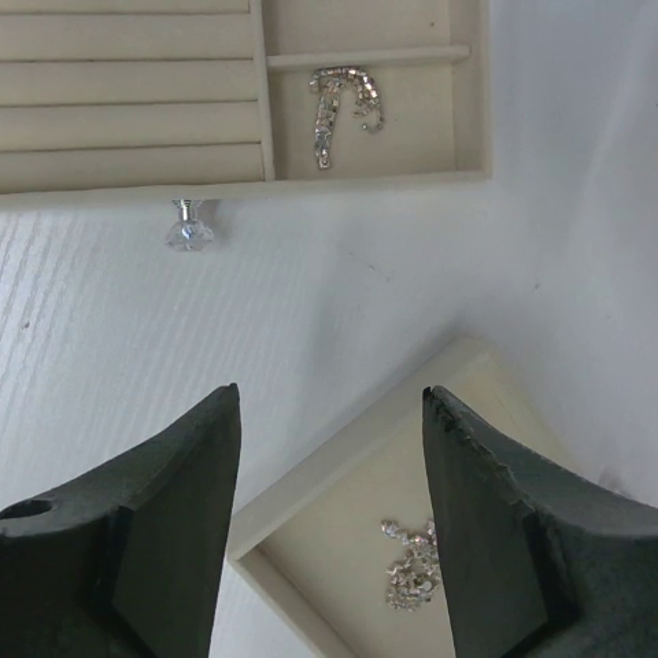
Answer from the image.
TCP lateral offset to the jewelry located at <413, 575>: Right by 3.7 cm
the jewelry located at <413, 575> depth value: 26.8 cm
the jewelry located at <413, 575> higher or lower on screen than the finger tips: Lower
